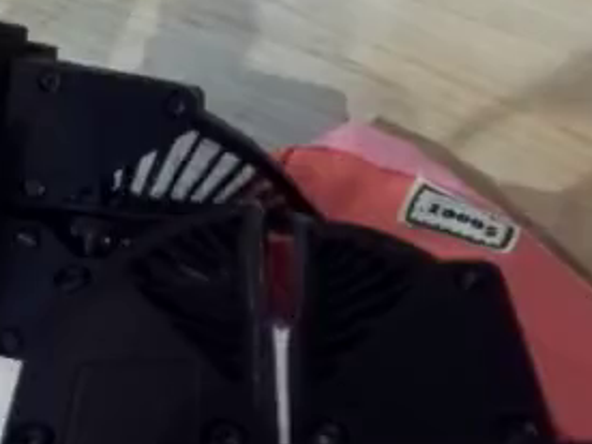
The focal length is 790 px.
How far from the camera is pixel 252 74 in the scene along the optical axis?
0.328m

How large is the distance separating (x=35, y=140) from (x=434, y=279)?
4.73 inches

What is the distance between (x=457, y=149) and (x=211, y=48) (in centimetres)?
11.3

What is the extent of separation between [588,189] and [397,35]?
9.3 centimetres

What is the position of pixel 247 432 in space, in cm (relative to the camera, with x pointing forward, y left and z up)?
(11.7, 0.7, -3.0)

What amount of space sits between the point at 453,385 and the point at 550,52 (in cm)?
19.9

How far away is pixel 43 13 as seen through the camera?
358mm

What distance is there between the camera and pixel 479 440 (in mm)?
119

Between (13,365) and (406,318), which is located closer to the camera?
(406,318)

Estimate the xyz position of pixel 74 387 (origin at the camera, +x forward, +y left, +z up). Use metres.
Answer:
(0.124, 0.035, -0.026)

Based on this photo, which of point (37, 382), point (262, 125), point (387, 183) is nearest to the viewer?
point (37, 382)

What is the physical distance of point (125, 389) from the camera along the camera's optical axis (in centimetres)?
12.4

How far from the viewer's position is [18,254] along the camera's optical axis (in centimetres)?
21.6

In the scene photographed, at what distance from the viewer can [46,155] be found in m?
0.212

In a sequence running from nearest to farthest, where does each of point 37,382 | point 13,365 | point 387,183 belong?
point 37,382 < point 387,183 < point 13,365

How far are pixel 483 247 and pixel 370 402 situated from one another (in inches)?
5.51

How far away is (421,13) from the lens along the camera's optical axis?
11.97 inches

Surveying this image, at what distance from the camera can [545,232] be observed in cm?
29.6

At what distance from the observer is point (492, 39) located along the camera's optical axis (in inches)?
11.68

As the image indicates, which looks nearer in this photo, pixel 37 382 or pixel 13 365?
pixel 37 382

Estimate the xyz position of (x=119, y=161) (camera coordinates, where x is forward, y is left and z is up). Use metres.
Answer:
(0.214, 0.049, 0.017)

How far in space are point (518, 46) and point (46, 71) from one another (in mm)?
175
